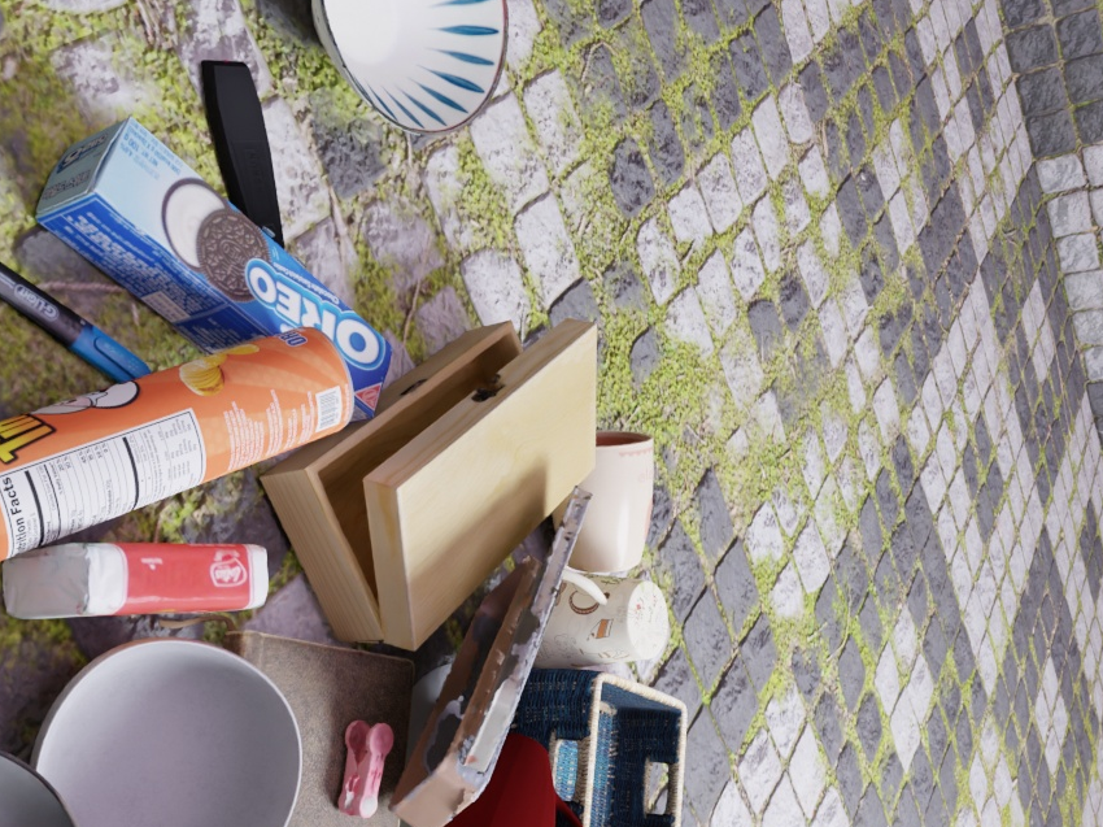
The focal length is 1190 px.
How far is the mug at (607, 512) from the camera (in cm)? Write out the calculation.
Edges: (624, 431), (605, 575)
True span ≈ 11.8 cm
Apparent span = √((624 - 605)² + (575 - 431)²) = 145 px
Distance from the camera = focal length × true span / apparent span = 1190 × 11.8 / 145 = 96.8 cm
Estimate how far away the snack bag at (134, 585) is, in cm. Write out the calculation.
Edges: (2, 580), (268, 580)
True span ≈ 13.8 cm
Apparent span = 268 - 2 = 266 px
Distance from the camera = focal length × true span / apparent span = 1190 × 13.8 / 266 = 61.7 cm
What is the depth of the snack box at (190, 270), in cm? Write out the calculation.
Edges: (61, 155), (379, 399)
True span ≈ 23.3 cm
Apparent span = √((379 - 61)² + (399 - 155)²) = 401 px
Distance from the camera = focal length × true span / apparent span = 1190 × 23.3 / 401 = 69.1 cm
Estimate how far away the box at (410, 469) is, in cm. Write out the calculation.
Edges: (291, 548), (597, 329)
True span ≈ 25.3 cm
Apparent span = √((597 - 291)² + (548 - 329)²) = 376 px
Distance from the camera = focal length × true span / apparent span = 1190 × 25.3 / 376 = 80.1 cm
